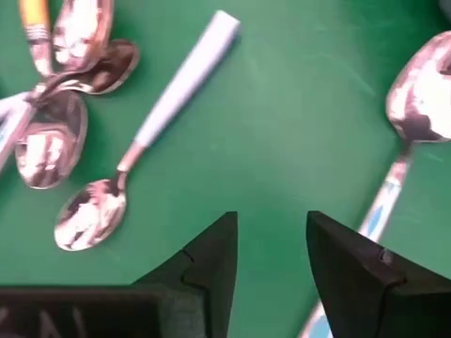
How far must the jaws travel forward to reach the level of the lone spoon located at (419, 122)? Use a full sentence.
The approach depth from the fingertips to the lone spoon located at (419, 122) is about 2.3 inches.

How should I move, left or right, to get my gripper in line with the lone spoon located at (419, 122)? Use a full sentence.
The lone spoon located at (419, 122) is positioned to the gripper's right.

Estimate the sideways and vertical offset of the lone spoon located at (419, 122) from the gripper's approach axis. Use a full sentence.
The sideways and vertical offset from the gripper's axis to the lone spoon located at (419, 122) is 3.2 inches right and 1.0 inches up.

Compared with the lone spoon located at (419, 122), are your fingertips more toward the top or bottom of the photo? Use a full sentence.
The fingertips are nearer the bottom of the photo than the lone spoon located at (419, 122).

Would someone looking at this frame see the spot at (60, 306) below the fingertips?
Yes.

